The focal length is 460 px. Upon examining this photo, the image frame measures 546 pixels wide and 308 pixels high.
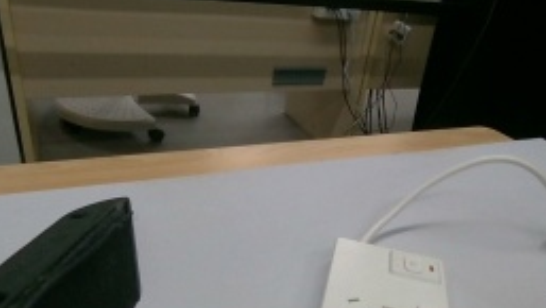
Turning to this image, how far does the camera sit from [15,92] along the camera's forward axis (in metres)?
1.350

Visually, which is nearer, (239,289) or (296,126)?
(239,289)

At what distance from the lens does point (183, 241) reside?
37.7 cm

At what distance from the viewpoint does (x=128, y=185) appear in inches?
17.43

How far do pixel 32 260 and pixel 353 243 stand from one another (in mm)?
307

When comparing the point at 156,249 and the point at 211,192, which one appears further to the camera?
the point at 211,192

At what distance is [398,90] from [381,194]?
1448 millimetres

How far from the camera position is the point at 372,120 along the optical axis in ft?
6.114

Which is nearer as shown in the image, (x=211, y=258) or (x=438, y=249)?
(x=211, y=258)

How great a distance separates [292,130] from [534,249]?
66.87 inches

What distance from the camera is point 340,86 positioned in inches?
68.87

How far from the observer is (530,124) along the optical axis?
1.283 meters

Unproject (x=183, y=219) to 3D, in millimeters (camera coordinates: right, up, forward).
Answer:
(-77, -58, 403)

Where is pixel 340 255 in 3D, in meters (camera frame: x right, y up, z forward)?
(0.051, -0.076, 0.339)

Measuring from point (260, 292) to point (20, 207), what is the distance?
221 mm

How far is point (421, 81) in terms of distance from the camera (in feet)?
6.092

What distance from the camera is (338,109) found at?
183.1 cm
